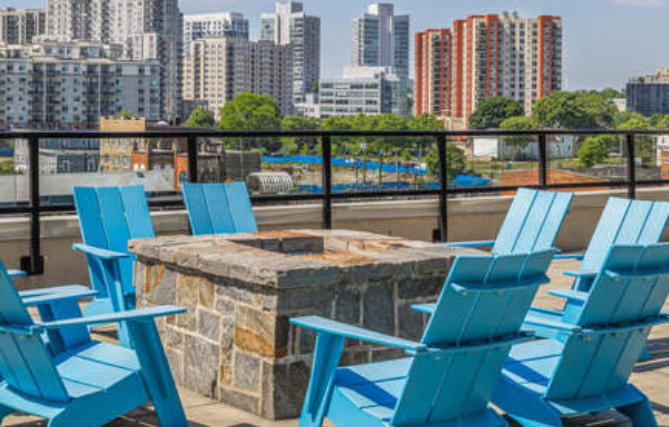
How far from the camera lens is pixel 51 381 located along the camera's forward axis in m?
4.81

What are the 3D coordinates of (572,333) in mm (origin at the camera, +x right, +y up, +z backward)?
(1059, -535, -4985)

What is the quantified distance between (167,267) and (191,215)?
144cm

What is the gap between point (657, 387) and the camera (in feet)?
20.7

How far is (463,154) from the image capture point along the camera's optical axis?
11.8 meters

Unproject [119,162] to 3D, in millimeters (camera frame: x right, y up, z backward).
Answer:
(-1901, 448, -9604)

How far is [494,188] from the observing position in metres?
12.0

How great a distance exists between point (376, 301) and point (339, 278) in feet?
1.19

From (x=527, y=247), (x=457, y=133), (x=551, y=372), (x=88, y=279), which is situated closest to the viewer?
(x=551, y=372)

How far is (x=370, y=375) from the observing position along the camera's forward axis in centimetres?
509

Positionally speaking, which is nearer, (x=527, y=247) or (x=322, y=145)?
(x=527, y=247)

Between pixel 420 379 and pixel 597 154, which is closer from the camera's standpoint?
pixel 420 379

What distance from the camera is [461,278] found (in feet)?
14.3

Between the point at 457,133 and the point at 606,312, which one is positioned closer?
the point at 606,312

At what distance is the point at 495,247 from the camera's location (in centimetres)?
774

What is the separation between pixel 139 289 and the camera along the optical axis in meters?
6.50

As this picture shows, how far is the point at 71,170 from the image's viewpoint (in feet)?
30.5

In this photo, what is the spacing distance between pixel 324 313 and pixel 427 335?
1251 millimetres

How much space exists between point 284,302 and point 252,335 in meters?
0.29

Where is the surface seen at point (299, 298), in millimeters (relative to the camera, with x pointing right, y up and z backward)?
(-173, -422, -5474)

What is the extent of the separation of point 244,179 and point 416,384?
5800mm

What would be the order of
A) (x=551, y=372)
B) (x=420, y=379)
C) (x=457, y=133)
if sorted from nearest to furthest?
(x=420, y=379)
(x=551, y=372)
(x=457, y=133)

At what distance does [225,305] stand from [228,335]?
0.50ft
